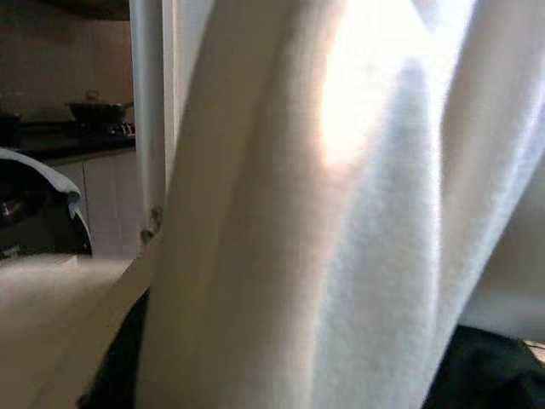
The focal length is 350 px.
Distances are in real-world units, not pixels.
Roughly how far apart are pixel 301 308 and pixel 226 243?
1.5 centimetres

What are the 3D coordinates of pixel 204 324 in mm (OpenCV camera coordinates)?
(-11, 19, 55)

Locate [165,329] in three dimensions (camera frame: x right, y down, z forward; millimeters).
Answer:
(-19, 21, 60)

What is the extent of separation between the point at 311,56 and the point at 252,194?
0.072 ft

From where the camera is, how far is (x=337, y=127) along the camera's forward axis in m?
0.054

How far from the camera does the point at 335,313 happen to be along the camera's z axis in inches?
2.28

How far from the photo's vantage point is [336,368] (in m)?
0.058

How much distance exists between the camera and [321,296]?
0.181 ft

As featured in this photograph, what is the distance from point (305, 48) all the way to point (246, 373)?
0.049 metres

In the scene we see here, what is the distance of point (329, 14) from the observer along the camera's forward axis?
0.167 feet

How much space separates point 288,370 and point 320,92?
0.043 m

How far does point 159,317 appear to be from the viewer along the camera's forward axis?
6.1cm

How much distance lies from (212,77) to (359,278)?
41mm

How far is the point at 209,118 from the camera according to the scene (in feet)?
0.184

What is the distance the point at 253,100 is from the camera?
0.157 feet

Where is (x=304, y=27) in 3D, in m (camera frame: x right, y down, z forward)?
(0.004, -0.026, 0.050)

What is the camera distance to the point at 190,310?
5.7 cm

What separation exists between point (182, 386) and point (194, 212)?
0.029 m
